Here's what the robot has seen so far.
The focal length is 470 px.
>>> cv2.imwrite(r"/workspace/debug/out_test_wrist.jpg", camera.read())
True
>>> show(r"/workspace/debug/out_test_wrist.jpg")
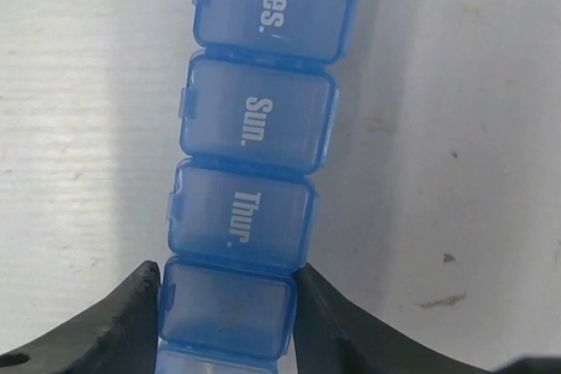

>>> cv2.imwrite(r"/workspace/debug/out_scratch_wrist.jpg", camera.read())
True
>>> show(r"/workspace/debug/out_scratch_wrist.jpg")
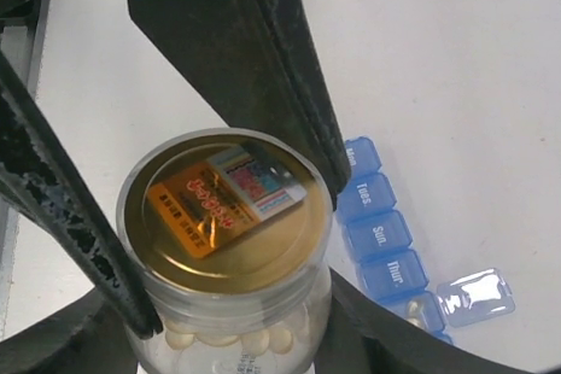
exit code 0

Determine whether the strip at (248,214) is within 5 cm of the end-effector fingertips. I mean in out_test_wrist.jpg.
Yes.
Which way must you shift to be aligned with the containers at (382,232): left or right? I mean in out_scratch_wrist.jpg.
right
